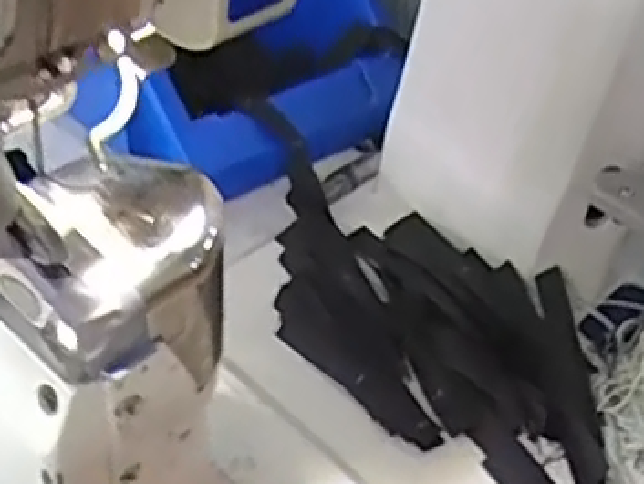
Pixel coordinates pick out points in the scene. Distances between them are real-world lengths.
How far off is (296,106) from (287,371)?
0.188m

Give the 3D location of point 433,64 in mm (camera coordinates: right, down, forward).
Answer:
(53, -84, 488)

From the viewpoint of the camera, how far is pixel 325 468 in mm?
425

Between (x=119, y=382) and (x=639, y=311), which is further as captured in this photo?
(x=639, y=311)

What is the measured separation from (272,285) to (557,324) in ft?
0.459

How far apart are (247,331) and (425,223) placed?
11.9cm

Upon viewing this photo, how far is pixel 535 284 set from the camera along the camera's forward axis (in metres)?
0.500

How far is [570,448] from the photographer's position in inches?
17.42

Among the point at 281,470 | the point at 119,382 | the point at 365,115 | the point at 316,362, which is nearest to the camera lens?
the point at 119,382

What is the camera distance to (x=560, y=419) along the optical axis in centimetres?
44.5

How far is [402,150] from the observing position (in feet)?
1.753

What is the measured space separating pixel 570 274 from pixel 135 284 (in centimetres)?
29.3

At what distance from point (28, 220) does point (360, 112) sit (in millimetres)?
370

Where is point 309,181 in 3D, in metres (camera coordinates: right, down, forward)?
(-0.006, -0.031, 0.543)

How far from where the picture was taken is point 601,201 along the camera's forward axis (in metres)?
0.437

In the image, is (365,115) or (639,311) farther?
(365,115)

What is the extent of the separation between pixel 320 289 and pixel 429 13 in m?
0.140

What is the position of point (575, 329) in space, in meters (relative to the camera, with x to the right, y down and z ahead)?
(0.124, 0.043, 0.488)

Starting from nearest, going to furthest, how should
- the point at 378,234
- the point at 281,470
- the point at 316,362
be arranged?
the point at 281,470, the point at 316,362, the point at 378,234

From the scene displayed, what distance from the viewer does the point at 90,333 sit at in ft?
0.860

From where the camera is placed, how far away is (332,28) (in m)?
0.618

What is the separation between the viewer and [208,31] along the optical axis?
21.0 cm

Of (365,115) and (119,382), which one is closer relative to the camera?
(119,382)
